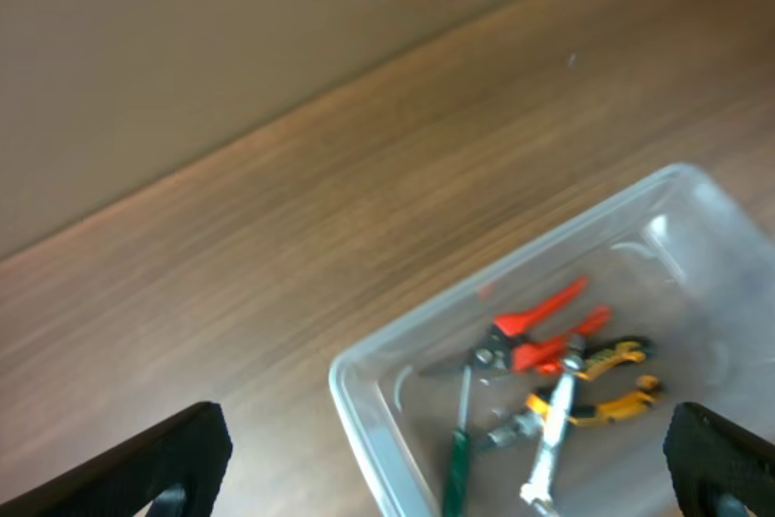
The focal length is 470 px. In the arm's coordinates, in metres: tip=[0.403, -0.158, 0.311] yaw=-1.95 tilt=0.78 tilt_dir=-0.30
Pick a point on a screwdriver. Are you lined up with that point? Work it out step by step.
Screwdriver: at (458, 471)
Where the gripper would land if it went straight down: (476, 417)
Offset right in the picture ≈ -0.015 m
Offset up in the picture ≈ -0.041 m
Picture right, in the arm's axes = (cos(yaw), sin(yaw)) = (cos(-1.95), sin(-1.95)) = (-0.370, -0.929)
Picture up, in the arm's axes = (-sin(yaw), cos(yaw)) = (0.929, -0.370)
Move = offset right × picture right + offset up × picture up = -0.015 × (-0.370, -0.929) + (-0.041) × (0.929, -0.370) = (-0.033, 0.029) m
Target = tip + move = (0.403, -0.158) + (-0.033, 0.029) = (0.370, -0.129) m
Distance to move = √((-0.033)² + 0.029²) = 0.044 m
Lined up (within 0.02 m)? 0.044 ≥ 0.02, so no
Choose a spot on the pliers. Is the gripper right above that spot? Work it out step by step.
Pliers: at (505, 352)
Where the gripper would land if it went straight down: (476, 417)
Offset right in the picture ≈ 0.026 m
Offset up in the picture ≈ 0.054 m
Picture right, in the arm's axes = (cos(yaw), sin(yaw)) = (cos(-1.95), sin(-1.95)) = (-0.370, -0.929)
Picture up, in the arm's axes = (-sin(yaw), cos(yaw)) = (0.929, -0.370)
Move = offset right × picture right + offset up × picture up = 0.026 × (-0.370, -0.929) + 0.054 × (0.929, -0.370) = (0.041, -0.044) m
Target = tip + move = (0.403, -0.158) + (0.041, -0.044) = (0.444, -0.202) m
Distance to move = √(0.041² + (-0.044)²) = 0.060 m
Lined up (within 0.02 m)? 0.060 ≥ 0.02, so no
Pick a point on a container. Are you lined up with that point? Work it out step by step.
Container: at (701, 287)
Where the gripper would land if it went straight down: (476, 417)
Offset right in the picture ≈ 0.203 m
Offset up in the picture ≈ 0.113 m
Picture right, in the arm's axes = (cos(yaw), sin(yaw)) = (cos(-1.95), sin(-1.95)) = (-0.370, -0.929)
Picture up, in the arm's axes = (-sin(yaw), cos(yaw)) = (0.929, -0.370)
Move = offset right × picture right + offset up × picture up = 0.203 × (-0.370, -0.929) + 0.113 × (0.929, -0.370) = (0.030, -0.230) m
Target = tip + move = (0.403, -0.158) + (0.030, -0.230) = (0.433, -0.388) m
Distance to move = √(0.030² + (-0.230)²) = 0.232 m
Lined up (within 0.02 m)? 0.232 ≥ 0.02, so no
